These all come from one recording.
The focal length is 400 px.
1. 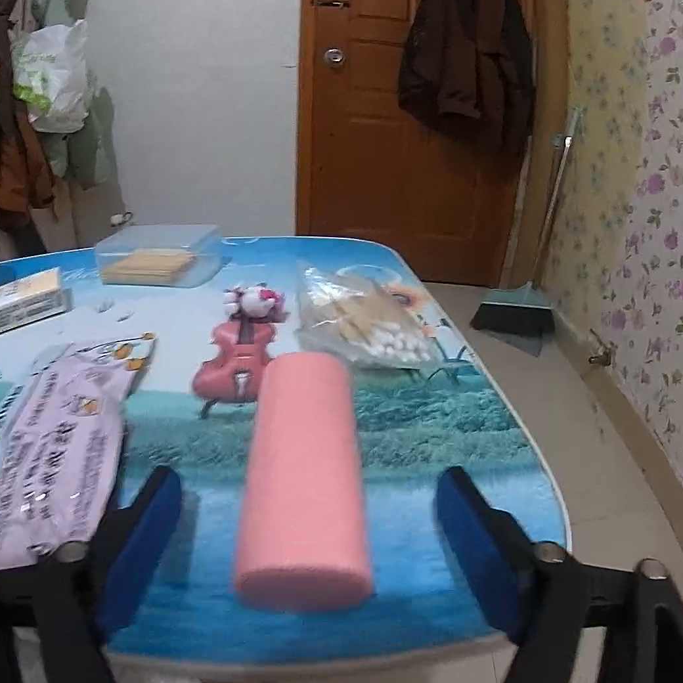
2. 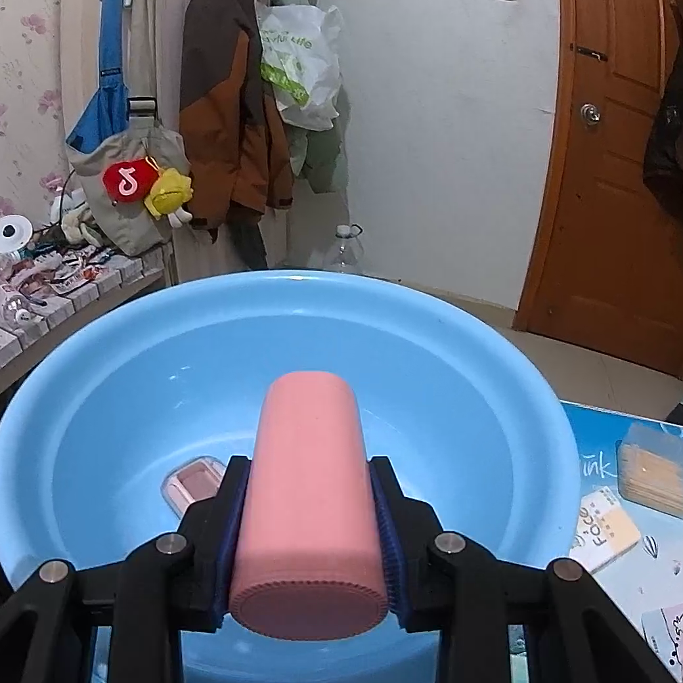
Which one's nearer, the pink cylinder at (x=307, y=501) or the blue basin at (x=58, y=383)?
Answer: pink cylinder
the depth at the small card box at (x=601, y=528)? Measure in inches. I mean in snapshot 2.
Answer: 6.9
